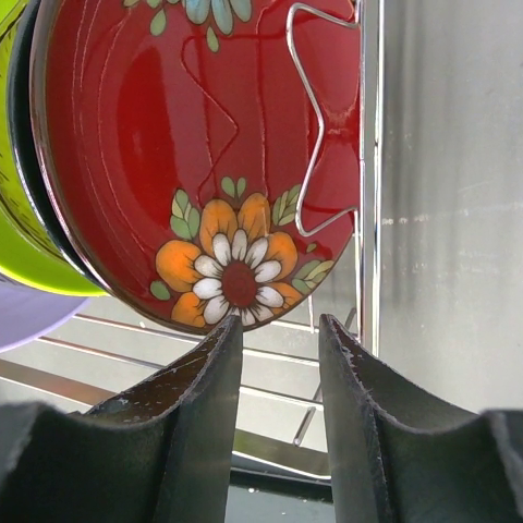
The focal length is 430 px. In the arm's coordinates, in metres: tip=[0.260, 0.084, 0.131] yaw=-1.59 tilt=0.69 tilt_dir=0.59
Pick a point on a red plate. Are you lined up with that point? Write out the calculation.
Red plate: pixel (175, 124)
Spot straight below the gripper: (369, 242)
Error right in the image: about -0.046 m
Error up in the image: about 0.065 m
Image right, in the arm's axes = (cos(yaw), sin(yaw)) = (cos(-1.59), sin(-1.59)) = (-0.019, -1.000)
Image up, in the arm's axes = (-sin(yaw), cos(yaw)) = (1.000, -0.019)
Move = error right * image right + error up * image up = -0.046 * (-0.019, -1.000) + 0.065 * (1.000, -0.019) = (0.066, 0.045) m
Target = tip + move = (0.260, 0.084) + (0.066, 0.045) = (0.326, 0.129) m
Distance to move = sqrt(0.066^2 + 0.045^2) = 0.080 m
Lined up (within 0.02 m)? 0.080 >= 0.02, so no
